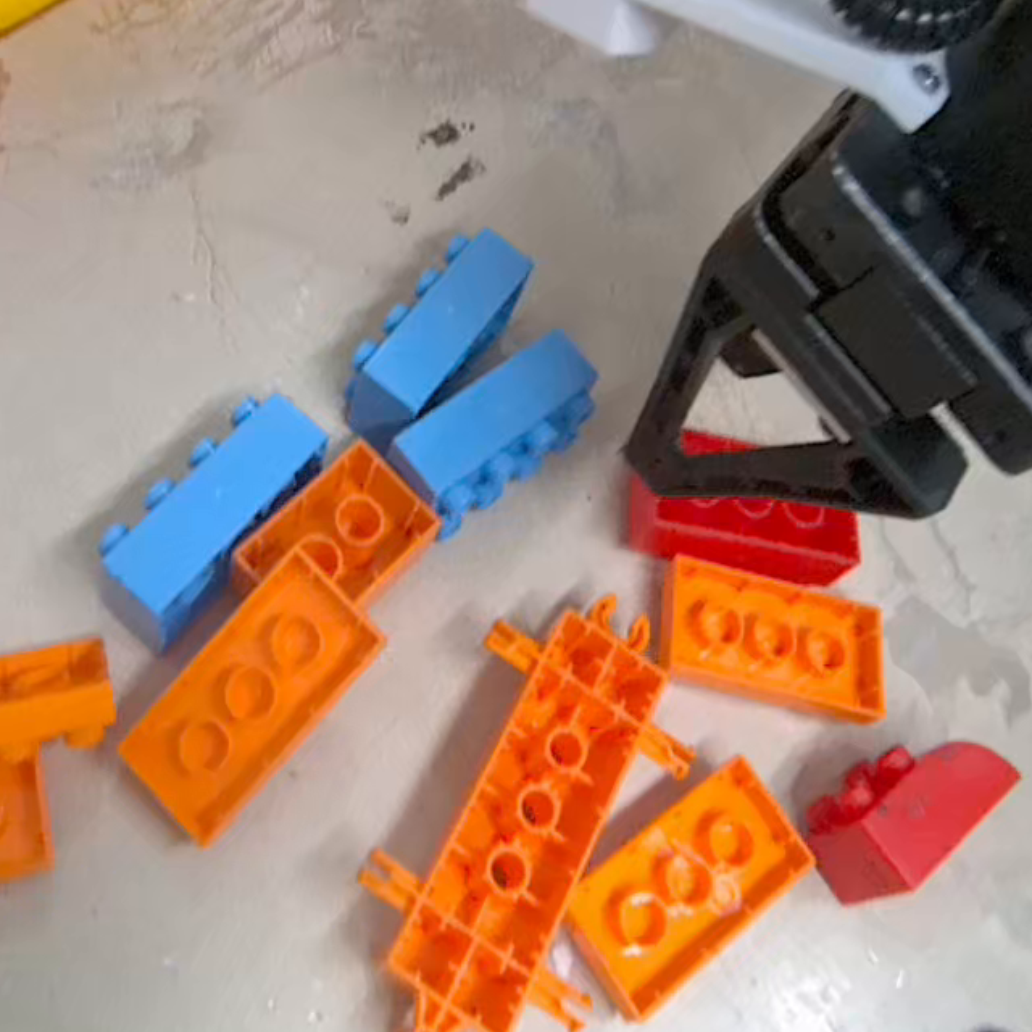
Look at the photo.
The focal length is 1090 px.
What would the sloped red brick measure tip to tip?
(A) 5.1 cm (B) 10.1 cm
A
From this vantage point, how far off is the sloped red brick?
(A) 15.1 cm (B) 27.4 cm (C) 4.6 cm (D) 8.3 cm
B
